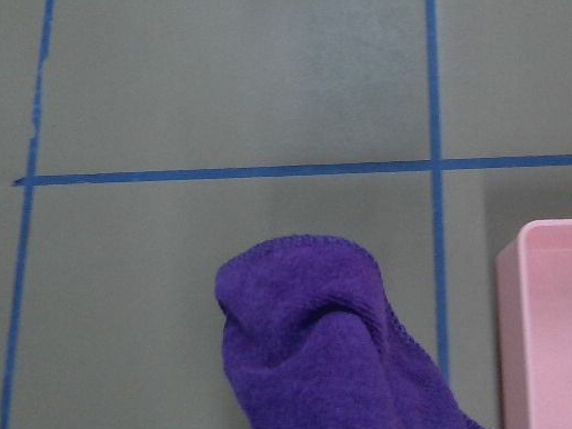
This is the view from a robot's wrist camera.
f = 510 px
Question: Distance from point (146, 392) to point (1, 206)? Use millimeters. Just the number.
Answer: 241

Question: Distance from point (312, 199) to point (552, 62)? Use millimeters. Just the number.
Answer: 261

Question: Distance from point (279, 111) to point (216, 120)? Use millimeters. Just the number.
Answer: 64

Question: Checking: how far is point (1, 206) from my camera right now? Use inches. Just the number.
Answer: 21.0

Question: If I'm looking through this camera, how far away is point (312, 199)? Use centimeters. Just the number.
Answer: 48.7

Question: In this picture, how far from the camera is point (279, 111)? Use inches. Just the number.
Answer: 20.0

